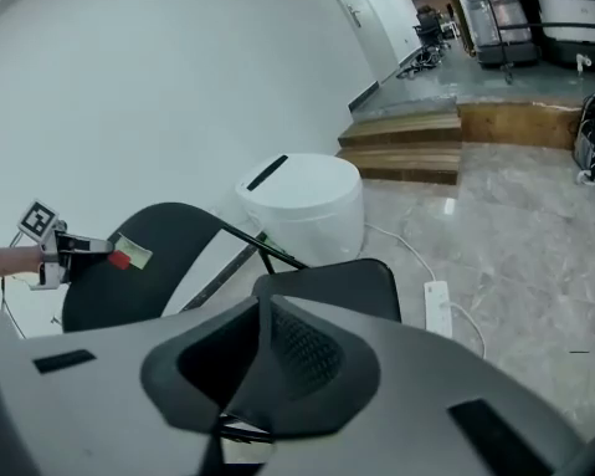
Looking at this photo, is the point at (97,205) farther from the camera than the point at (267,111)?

No.

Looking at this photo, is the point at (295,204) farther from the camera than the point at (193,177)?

No.

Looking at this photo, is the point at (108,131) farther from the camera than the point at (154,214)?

Yes.

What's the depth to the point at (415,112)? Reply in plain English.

1.282 m, roughly.

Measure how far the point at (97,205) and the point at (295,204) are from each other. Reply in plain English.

Roughly 1.025 m.

